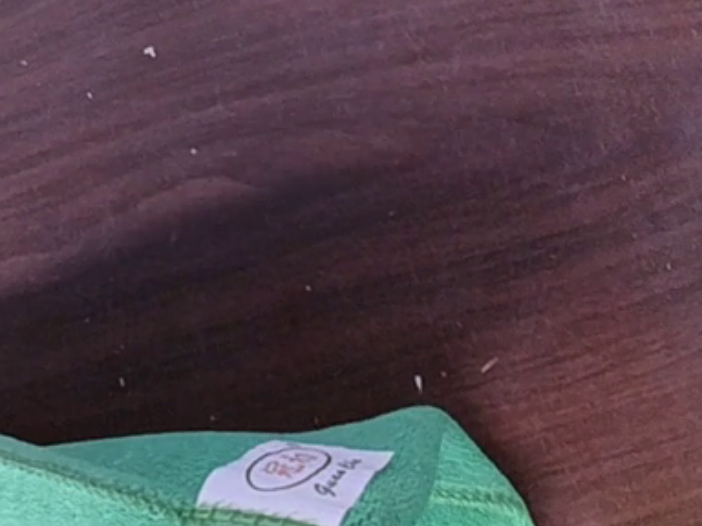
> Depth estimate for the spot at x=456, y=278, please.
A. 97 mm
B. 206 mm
B
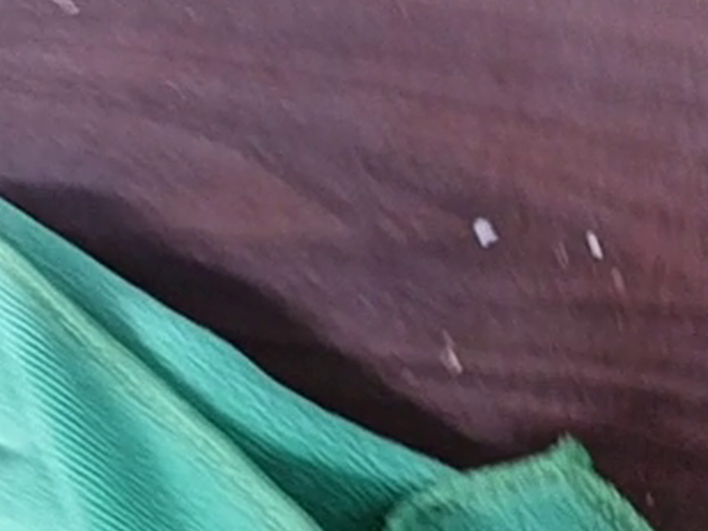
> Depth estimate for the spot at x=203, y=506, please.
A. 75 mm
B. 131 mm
B
